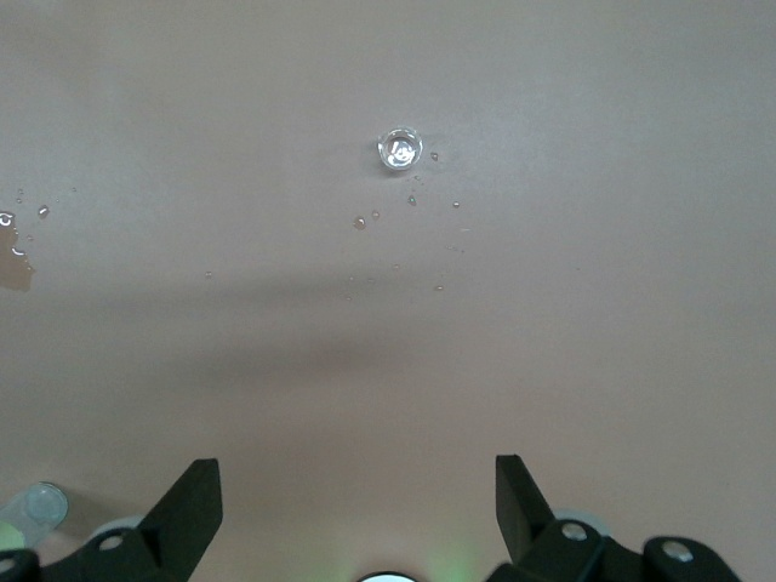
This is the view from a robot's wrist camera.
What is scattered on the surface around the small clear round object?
Small droplets of liquid
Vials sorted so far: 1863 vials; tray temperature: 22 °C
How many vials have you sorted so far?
1863 vials
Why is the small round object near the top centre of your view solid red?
It isn't red; the small round object is clear and see-through.
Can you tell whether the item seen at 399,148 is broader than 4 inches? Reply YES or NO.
NO
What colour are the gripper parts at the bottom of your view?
Black
